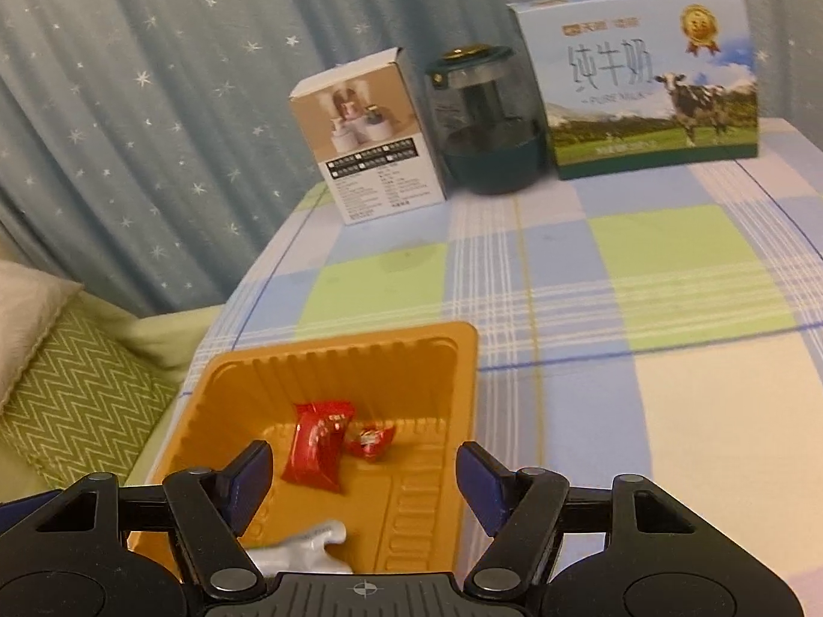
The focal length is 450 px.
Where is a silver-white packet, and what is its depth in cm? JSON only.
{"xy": [306, 549], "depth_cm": 24.9}
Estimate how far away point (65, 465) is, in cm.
81.9
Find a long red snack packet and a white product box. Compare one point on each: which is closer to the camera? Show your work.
Long red snack packet: at (319, 444), depth ≈ 29.9 cm
White product box: at (375, 147), depth ≈ 48.6 cm
Compare the depths: 29.9 < 48.6
Answer: long red snack packet
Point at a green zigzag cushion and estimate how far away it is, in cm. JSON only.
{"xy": [72, 396], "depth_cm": 86.0}
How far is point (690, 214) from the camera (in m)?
0.339
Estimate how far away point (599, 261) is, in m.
0.350
